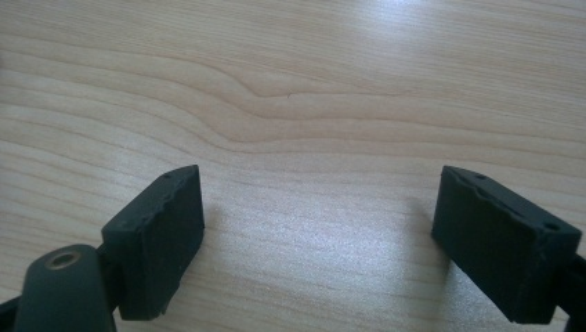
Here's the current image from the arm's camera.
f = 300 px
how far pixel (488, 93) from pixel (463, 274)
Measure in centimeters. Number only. 8.3
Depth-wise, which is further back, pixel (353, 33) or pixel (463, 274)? pixel (353, 33)
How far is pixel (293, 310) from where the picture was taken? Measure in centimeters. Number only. 9.1
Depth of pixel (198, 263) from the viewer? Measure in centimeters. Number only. 9.7
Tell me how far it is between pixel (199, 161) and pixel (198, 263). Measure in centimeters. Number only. 3.9
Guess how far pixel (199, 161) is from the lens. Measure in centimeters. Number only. 11.6
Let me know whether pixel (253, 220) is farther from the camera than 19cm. no
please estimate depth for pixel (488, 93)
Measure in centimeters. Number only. 13.2
